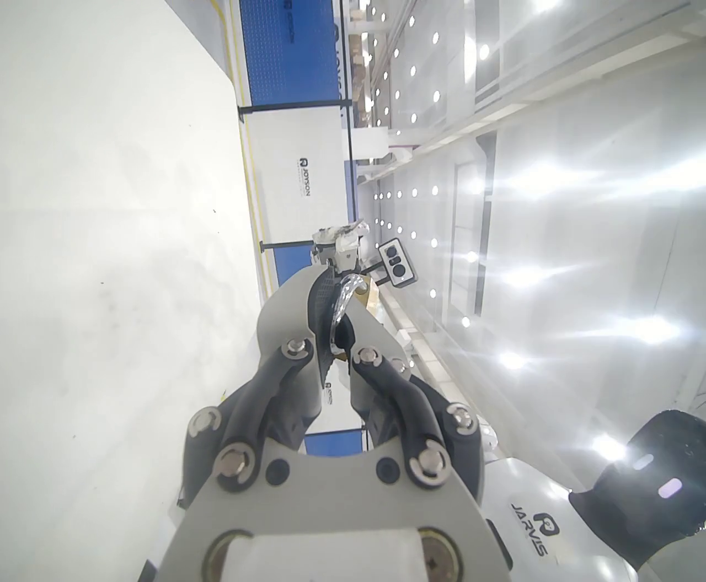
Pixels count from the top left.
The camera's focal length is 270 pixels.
how far away is the point at (x=480, y=60) from the camera in this shot
In centimeters, please. Roughly is fine.
Answer:
361 cm
For my depth test, please say which of the point at (x=319, y=296) and the point at (x=614, y=129) is the farther object.
Answer:
The point at (x=614, y=129)
depth from camera for the glossy shackle at (x=343, y=306)
In centimeters, please. Roughly is fine.
Answer:
12 cm
the point at (x=256, y=198) further from lens than the point at (x=462, y=260)
Answer:
No
If I drew a straight line from the point at (x=480, y=60) to the point at (x=614, y=129), how long would it be, in centimeters? Roughly is fine.
Answer:
206 cm
What distance separates the point at (x=495, y=371) from the camera, in centimeters? Roughly is fine.
Answer:
485 cm
